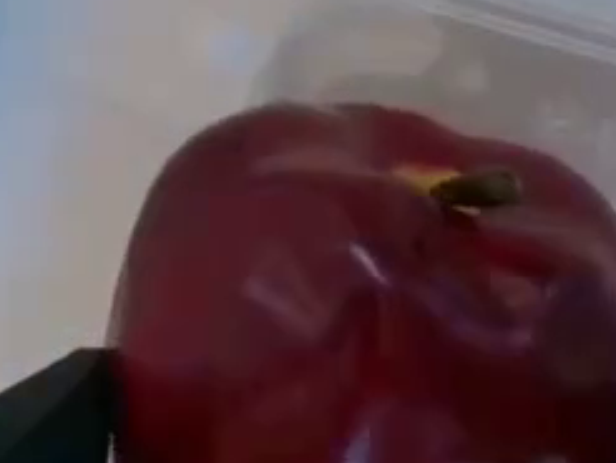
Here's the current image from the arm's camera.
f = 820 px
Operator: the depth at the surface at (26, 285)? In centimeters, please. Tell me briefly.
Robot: That's 16.5 cm.
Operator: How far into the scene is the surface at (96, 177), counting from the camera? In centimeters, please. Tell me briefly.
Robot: Close to 15.6 cm.
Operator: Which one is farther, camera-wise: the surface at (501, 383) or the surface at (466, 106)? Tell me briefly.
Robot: Probably the surface at (466, 106).
